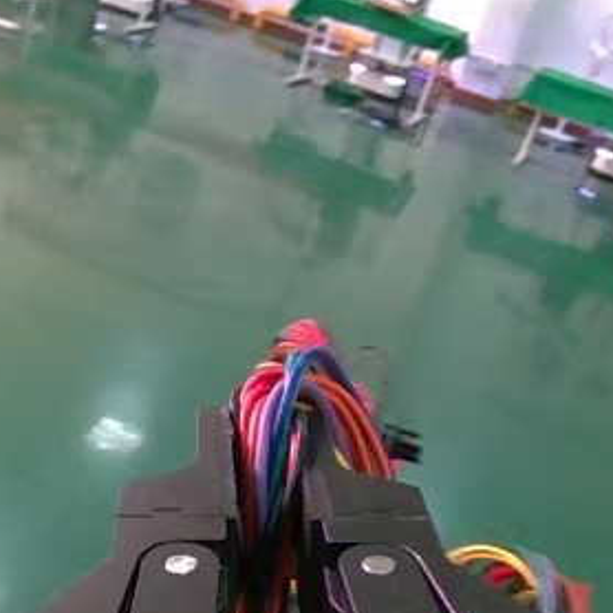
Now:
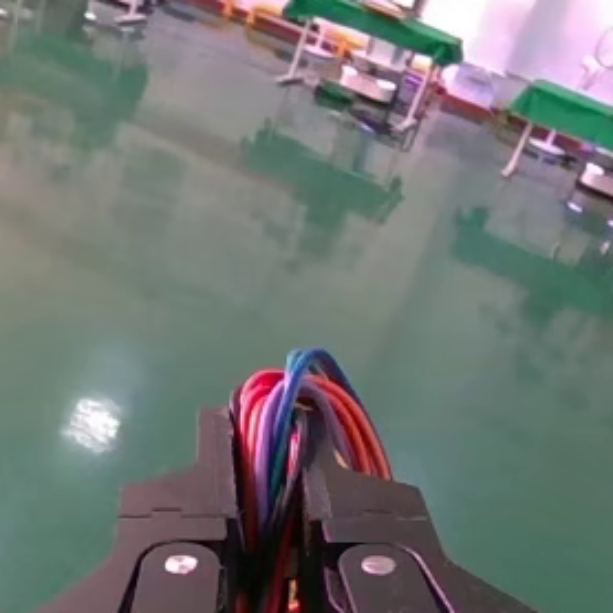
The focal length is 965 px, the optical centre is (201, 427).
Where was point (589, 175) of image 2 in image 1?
[600, 160]
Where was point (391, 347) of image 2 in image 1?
[408, 335]
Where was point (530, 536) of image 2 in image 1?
[550, 511]
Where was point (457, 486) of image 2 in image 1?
[477, 465]
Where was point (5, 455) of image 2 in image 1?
[40, 447]
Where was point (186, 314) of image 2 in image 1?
[207, 310]
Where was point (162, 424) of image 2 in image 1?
[188, 414]
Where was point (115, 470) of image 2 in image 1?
[146, 459]
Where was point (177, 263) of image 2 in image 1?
[196, 262]
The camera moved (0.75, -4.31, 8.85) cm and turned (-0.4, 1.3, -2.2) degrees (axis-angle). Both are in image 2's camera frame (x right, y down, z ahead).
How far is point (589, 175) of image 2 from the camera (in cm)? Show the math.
Same point in image 1: (600, 160)
Lens distortion: small
With the camera's turn undone = (600, 160) rotated by (0.4, -1.3, 2.2) degrees = (585, 170)
Shift in y = 170 - 175 = -5 px, too small to triangulate
Estimated depth ≈ 653.3 cm
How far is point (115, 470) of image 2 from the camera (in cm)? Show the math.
Same point in image 1: (146, 459)
Lens distortion: small
With the camera's turn undone = (146, 459) rotated by (0.4, -1.3, 2.2) degrees = (123, 450)
Shift in y = 450 - 470 = -20 px
Pixels from centre = 450 - 427 = 23 px
Depth = (focal length × move down - pixels from centre × move ahead) / shift = (965 × (-4.31) - 23 × 8.85) / (-20) = (-4159.15 - 203.55) / (-20) = -4362.7 / (-20) = 218.1 cm
